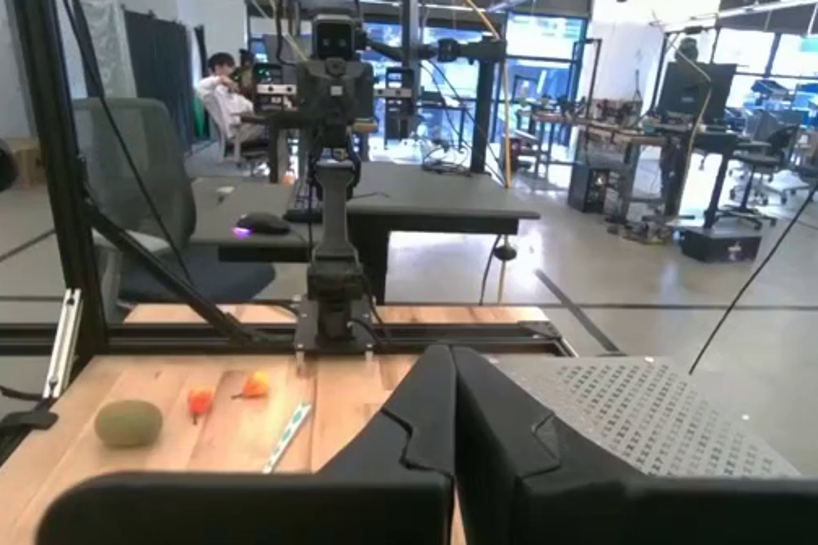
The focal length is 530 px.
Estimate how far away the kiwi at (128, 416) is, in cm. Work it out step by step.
Physical span: about 5.1 cm
Opposite edges: (128, 401), (128, 446)
Apparent span = 446 - 401 = 45 px
Distance = focal length * physical span / apparent span = 530 * 5.1 / 45 = 60.1 cm
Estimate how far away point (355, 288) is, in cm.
80.7
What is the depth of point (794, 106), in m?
4.746
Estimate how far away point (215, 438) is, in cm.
63.1
